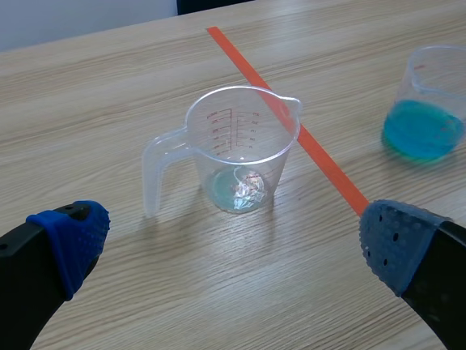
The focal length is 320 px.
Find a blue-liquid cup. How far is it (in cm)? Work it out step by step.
Pixel: (423, 127)
Endpoints: (424, 48), (424, 158)
Span in pixels = 158 - 48 = 110 px
Real span ≈ 11.0 cm
Distance = focal length * real span / span in pixels = 320 * 11.0 / 110 = 32.0 cm
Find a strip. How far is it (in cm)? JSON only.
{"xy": [341, 181], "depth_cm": 32.9}
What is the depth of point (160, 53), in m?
0.464
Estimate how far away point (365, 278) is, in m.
0.270
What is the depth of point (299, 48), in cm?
47.0
